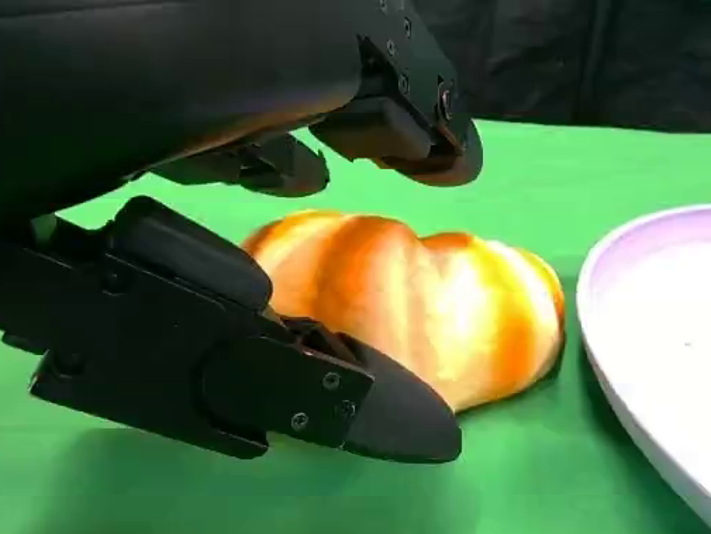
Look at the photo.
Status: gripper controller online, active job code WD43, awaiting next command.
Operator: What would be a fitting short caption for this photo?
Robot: Robot hand reaching for bread
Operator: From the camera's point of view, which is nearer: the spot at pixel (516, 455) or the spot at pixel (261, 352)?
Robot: the spot at pixel (261, 352)
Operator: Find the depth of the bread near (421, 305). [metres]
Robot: about 0.140 meters
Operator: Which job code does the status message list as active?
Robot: WD43
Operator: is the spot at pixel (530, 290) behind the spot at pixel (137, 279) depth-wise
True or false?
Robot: true
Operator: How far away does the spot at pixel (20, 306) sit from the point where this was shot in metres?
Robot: about 0.078 meters
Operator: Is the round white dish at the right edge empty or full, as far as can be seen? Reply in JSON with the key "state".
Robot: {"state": "empty"}
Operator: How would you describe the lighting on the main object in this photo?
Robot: It is brightly lit, with overexposed highlights on its surface.
